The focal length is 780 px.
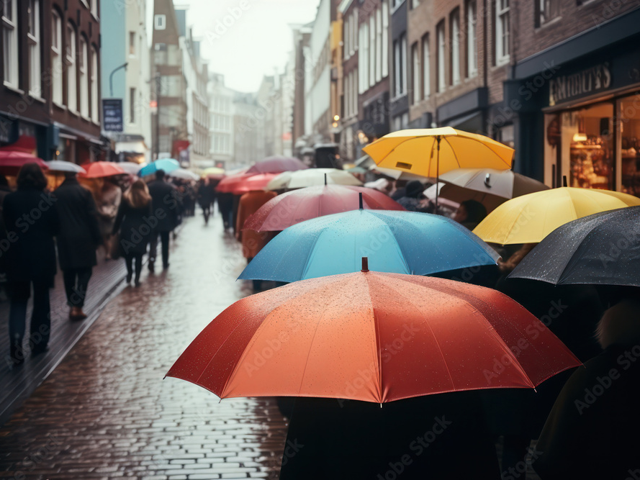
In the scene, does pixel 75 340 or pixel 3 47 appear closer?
pixel 75 340

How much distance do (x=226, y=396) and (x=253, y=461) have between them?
2.99 metres

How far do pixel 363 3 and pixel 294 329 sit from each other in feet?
116

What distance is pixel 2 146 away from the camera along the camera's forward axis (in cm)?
1752

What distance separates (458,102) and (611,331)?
57.3 ft

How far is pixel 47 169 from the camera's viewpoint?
49.8ft

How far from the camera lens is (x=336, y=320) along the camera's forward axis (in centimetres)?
231

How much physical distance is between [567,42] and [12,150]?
978 centimetres

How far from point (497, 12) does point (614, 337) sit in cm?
1569

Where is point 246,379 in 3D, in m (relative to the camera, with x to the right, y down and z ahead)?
(-0.22, 0.41, 2.28)

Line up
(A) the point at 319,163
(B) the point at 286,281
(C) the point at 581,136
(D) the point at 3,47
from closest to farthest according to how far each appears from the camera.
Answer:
(B) the point at 286,281 < (C) the point at 581,136 < (D) the point at 3,47 < (A) the point at 319,163

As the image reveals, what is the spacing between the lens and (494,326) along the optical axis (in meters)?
2.42

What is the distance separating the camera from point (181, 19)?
251 ft

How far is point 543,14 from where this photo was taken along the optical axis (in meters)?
14.2

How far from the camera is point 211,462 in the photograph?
5.05 metres

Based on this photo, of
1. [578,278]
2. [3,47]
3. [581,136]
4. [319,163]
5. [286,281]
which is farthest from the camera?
[319,163]

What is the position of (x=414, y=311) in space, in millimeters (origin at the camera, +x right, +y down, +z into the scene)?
(285, 216, 2353)

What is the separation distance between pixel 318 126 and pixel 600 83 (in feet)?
159

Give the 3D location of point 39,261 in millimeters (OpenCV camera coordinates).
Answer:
(-2801, 216, 7783)

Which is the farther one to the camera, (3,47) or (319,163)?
(319,163)

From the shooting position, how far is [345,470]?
2.56 meters

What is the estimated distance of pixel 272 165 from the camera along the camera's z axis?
1605 centimetres

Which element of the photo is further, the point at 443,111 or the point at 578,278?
the point at 443,111
